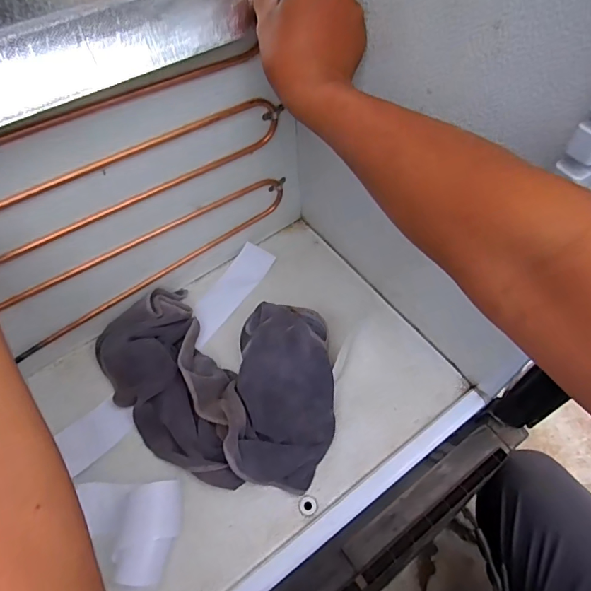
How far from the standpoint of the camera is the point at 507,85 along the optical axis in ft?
1.095

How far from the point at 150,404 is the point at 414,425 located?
33.9cm

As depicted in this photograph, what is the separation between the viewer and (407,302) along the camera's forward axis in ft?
2.107

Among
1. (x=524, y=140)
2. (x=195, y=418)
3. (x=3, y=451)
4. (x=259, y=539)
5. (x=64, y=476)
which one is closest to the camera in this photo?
(x=3, y=451)

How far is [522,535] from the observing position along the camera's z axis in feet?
1.942

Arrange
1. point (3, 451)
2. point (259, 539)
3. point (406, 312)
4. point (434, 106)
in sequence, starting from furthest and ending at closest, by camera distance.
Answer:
point (406, 312) > point (259, 539) > point (434, 106) > point (3, 451)

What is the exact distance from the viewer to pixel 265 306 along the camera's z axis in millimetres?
580

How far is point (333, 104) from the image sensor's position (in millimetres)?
348

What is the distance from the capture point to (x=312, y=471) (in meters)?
0.533

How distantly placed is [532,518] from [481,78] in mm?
561

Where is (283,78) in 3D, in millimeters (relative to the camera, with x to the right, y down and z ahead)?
(-10, -186, 380)

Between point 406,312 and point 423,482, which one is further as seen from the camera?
point 406,312

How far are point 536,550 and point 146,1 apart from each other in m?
0.756

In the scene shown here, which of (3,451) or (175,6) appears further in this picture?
(175,6)

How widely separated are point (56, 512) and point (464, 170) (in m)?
0.306

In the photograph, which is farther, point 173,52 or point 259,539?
point 259,539

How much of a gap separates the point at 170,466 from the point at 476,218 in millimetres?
463

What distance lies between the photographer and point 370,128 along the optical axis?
320 millimetres

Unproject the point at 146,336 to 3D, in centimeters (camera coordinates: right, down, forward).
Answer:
(-20.2, 5.6, 60.1)

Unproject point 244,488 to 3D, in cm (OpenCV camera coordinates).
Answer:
(-6.1, 23.2, 53.5)

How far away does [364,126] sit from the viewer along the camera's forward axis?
1.069 ft

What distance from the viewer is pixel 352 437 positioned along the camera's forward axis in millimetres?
553

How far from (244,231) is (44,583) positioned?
0.558 metres
